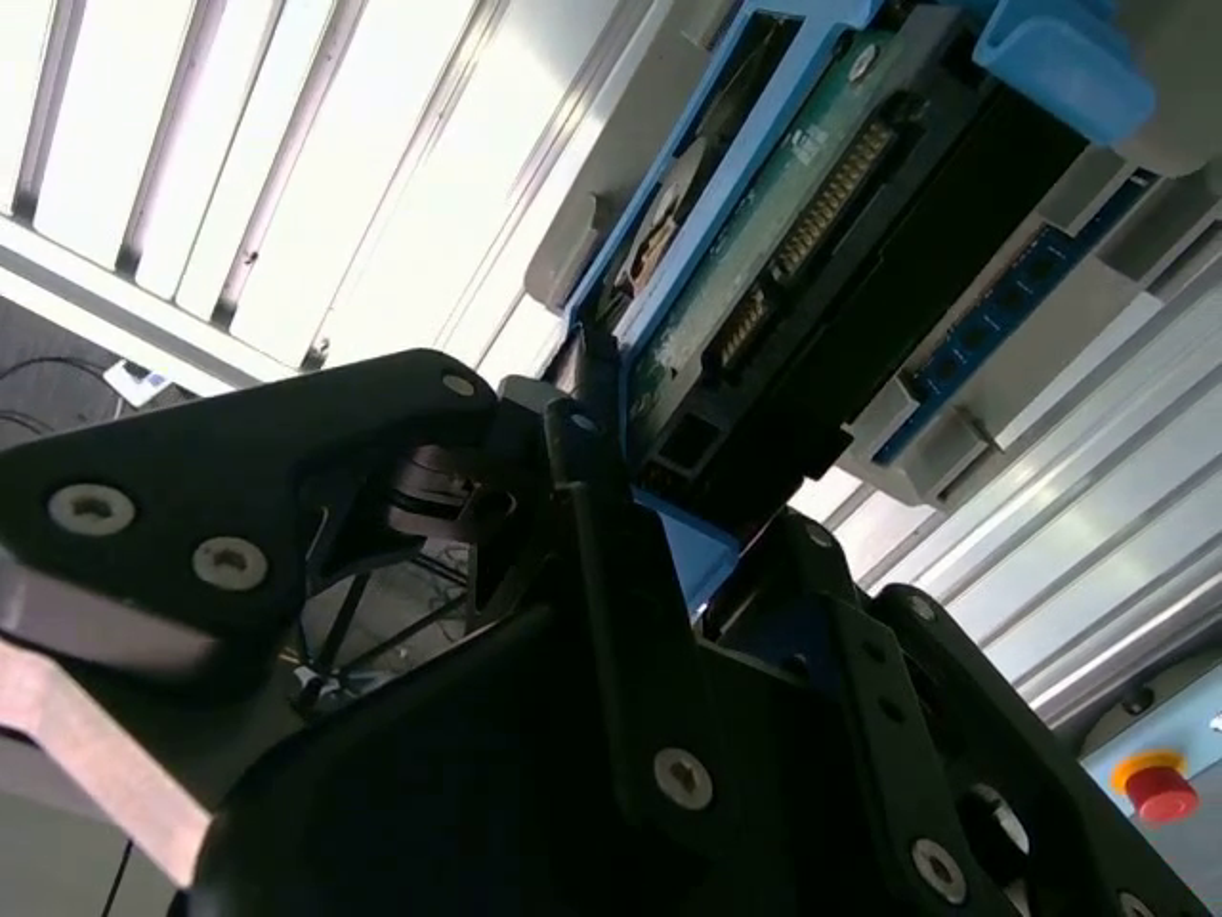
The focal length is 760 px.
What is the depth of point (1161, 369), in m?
0.315
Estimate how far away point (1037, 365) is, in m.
0.307
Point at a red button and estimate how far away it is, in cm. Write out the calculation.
Pixel: (1165, 797)
Edges: (1153, 767), (1171, 820)
Span in the image = sqrt((1171 - 1153)^2 + (820 - 767)^2) = 56 px
Real span: about 2.7 cm
Depth = focal length * real span / span in the image = 760 * 2.7 / 56 = 36.6 cm
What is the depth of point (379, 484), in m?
0.102
